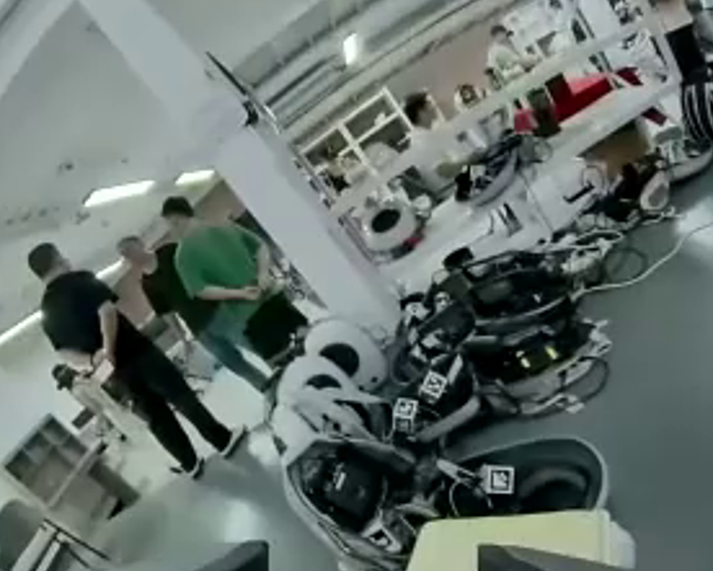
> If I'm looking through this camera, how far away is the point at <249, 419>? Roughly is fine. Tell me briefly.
The range from the camera to the point at <249, 419> is 2.6 metres.
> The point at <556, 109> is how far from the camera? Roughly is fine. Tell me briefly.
The point at <556, 109> sits 2.2 metres from the camera.
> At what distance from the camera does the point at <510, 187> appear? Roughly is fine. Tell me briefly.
The point at <510, 187> has a depth from the camera of 1.8 metres.
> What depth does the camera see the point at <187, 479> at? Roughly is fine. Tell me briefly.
Looking through the camera, the point at <187, 479> is about 2.4 metres away.
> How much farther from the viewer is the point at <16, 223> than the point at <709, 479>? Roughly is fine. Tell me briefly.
With the point at <709, 479> set to zero depth, the point at <16, 223> sits at 2.4 metres.
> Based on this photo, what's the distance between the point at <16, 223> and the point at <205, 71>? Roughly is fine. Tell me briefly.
The point at <205, 71> lies at a distance from the point at <16, 223> of about 2.8 metres.
